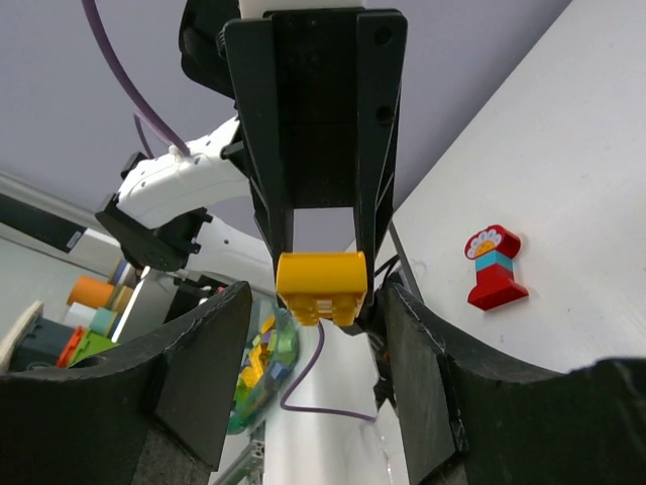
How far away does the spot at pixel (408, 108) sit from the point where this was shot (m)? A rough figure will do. About 0.74 meters.
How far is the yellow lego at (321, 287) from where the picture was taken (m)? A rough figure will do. About 0.14 meters.
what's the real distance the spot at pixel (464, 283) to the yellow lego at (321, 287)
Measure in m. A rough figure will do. About 0.46 meters.
